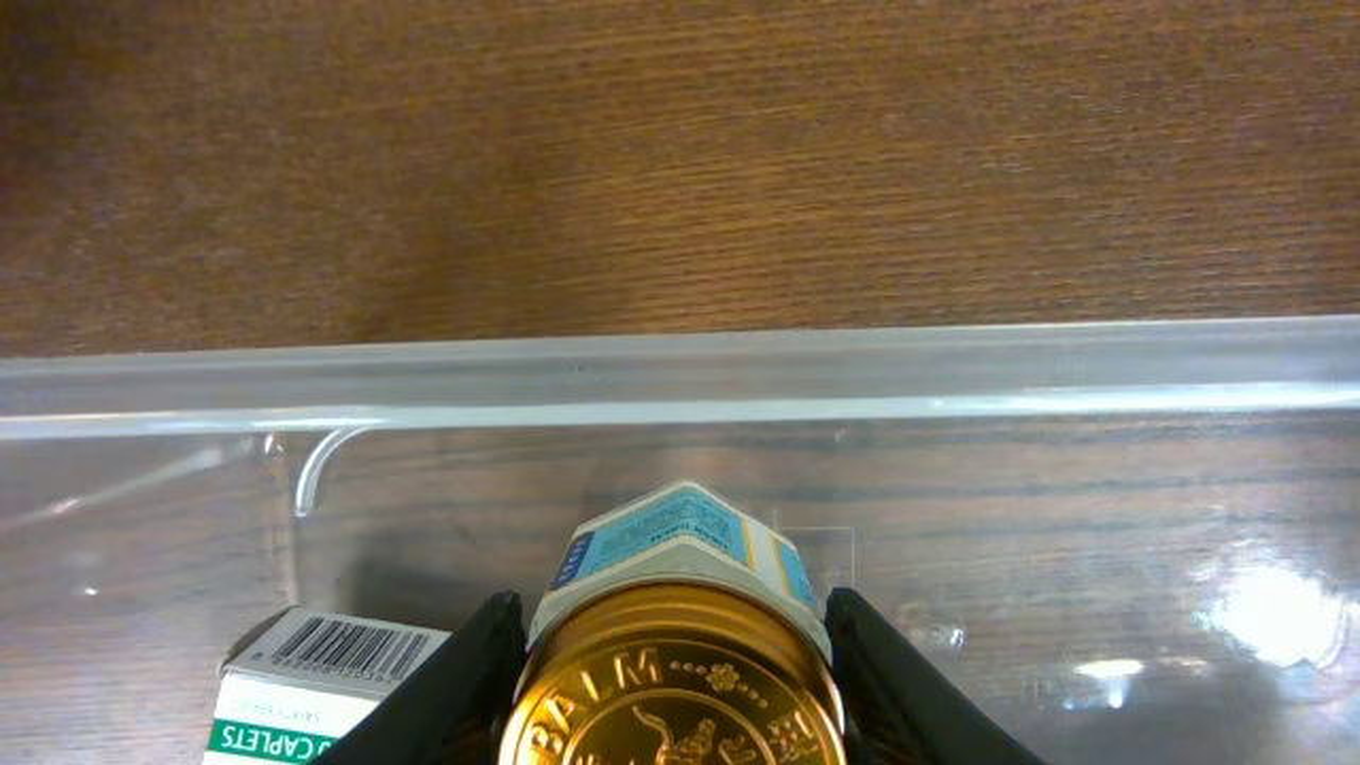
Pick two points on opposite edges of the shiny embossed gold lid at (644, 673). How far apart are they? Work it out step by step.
Physical size ≈ 3.3 cm
Opposite edges: (525, 673), (827, 673)
Size in pixels = 827 - 525 = 302 px
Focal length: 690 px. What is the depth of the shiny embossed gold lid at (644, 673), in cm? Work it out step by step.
Distance from the camera = focal length · physical size / size in pixels = 690 · 3.3 / 302 = 7.5 cm
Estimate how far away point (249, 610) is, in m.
0.159
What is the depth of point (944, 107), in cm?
14.2
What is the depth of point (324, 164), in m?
0.149
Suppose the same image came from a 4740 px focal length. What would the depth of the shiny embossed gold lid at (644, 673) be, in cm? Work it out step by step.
Distance from the camera = focal length · physical size / size in pixels = 4740 · 3.3 / 302 = 51.8 cm
